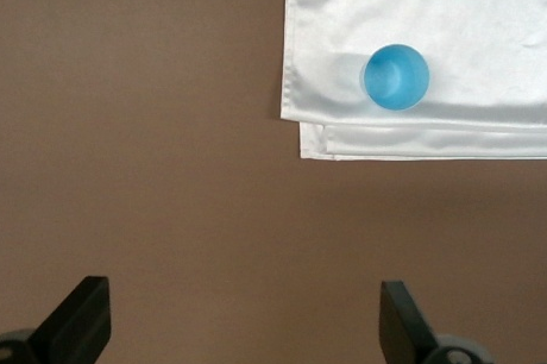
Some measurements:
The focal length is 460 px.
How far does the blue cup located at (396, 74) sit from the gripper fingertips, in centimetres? ~42.7cm
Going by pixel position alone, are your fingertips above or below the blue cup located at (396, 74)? below
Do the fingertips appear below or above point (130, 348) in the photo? above
